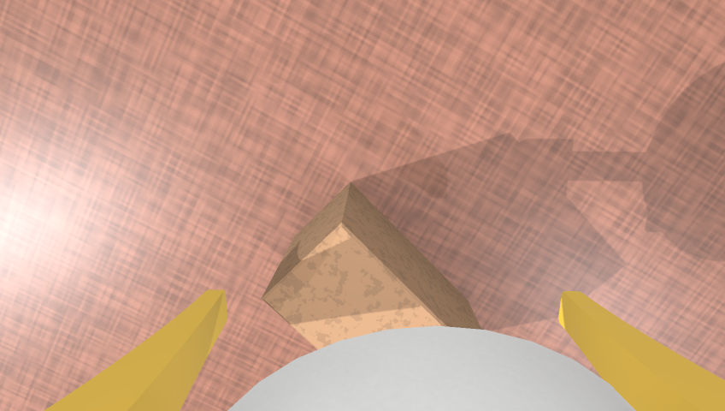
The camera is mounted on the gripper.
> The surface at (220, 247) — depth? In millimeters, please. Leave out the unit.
199
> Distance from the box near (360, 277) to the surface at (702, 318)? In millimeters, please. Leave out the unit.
172
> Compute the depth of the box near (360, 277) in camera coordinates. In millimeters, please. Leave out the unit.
132
